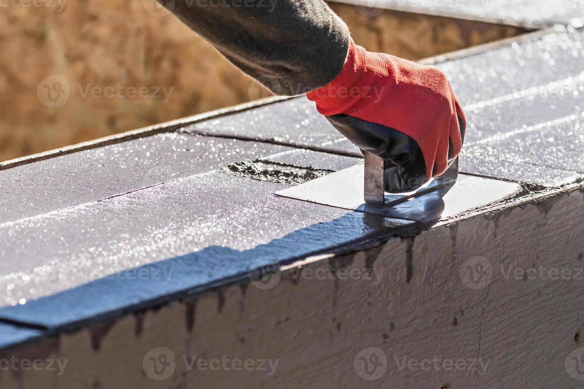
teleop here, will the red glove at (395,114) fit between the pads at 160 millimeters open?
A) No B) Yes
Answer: B)
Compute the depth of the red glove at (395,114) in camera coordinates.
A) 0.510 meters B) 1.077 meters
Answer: B)
